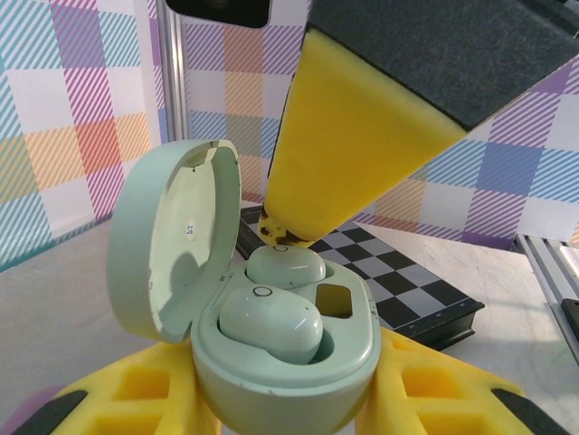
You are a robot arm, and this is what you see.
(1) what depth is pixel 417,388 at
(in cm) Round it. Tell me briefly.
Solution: The camera depth at pixel 417,388 is 7 centimetres.
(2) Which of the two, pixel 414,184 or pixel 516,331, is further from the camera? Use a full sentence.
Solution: Between pixel 414,184 and pixel 516,331, the object deeper in the scene is pixel 414,184.
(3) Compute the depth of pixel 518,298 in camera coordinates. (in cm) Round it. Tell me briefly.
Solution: Pixel 518,298 has a depth from the camera of 48 centimetres.
